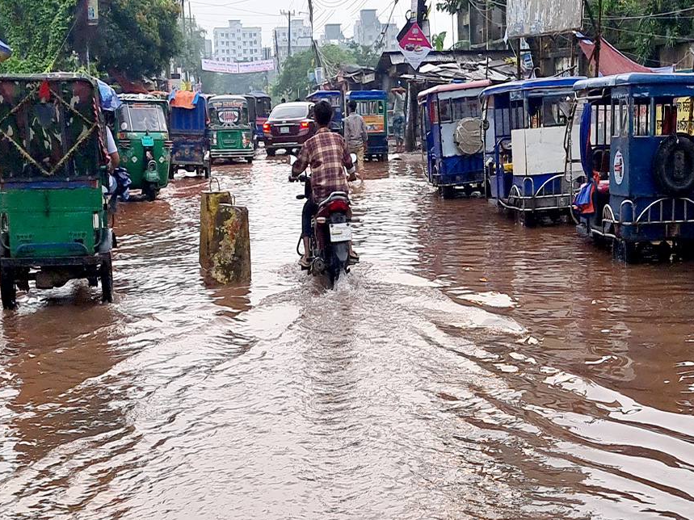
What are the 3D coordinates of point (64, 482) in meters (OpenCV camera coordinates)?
(-1.51, 1.20, 6.27)

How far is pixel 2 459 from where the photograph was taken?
6729 millimetres

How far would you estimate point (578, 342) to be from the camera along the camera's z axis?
9.38 metres

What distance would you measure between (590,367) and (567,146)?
981 centimetres

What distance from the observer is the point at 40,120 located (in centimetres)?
1149

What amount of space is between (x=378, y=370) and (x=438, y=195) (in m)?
17.3

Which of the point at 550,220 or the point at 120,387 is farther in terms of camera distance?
the point at 550,220

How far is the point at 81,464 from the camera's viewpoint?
6577 millimetres

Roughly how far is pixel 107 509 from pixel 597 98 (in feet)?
37.9

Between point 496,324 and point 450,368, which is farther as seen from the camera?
point 496,324

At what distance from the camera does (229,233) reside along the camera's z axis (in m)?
12.7

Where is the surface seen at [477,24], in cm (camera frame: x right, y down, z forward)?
(651, -1172, 5707)

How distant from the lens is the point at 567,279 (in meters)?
13.0

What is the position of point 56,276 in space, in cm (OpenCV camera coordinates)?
(-282, 17, 1151)

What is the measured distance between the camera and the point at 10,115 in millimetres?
11338

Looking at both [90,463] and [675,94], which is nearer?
[90,463]

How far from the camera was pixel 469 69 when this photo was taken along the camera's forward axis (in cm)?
4001

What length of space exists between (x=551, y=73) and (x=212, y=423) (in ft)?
91.0

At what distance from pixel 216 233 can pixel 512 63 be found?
2805 centimetres

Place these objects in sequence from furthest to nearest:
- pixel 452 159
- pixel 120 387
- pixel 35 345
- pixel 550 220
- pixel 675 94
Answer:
pixel 452 159 → pixel 550 220 → pixel 675 94 → pixel 35 345 → pixel 120 387

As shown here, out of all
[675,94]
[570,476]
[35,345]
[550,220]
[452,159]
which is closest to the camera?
[570,476]

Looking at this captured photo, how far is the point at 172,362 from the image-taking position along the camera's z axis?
908 cm

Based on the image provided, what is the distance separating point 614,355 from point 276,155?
121 ft
